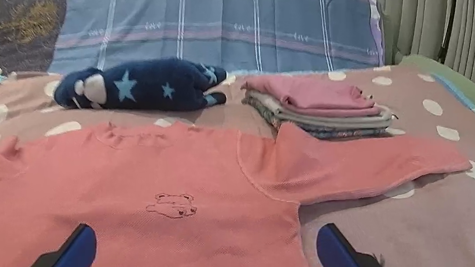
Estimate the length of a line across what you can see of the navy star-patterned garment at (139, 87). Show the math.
Physical size ≈ 9.2 cm
Endpoints: (139, 109), (140, 60)
Size in pixels = sqrt((140 - 139)^2 + (109 - 60)^2) = 49 px
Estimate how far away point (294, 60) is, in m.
1.00
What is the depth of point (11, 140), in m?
0.36
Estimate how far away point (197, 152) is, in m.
0.38
